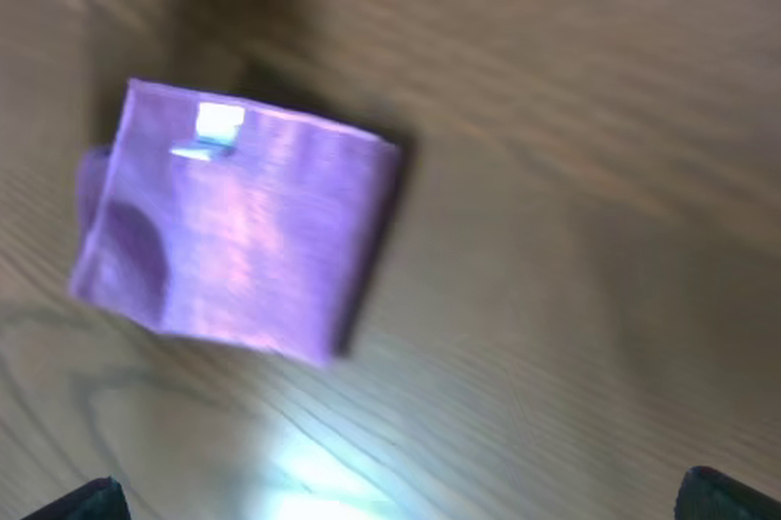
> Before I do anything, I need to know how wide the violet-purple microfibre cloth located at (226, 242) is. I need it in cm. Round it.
15 centimetres
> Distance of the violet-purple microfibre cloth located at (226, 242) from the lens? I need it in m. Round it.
0.28 metres
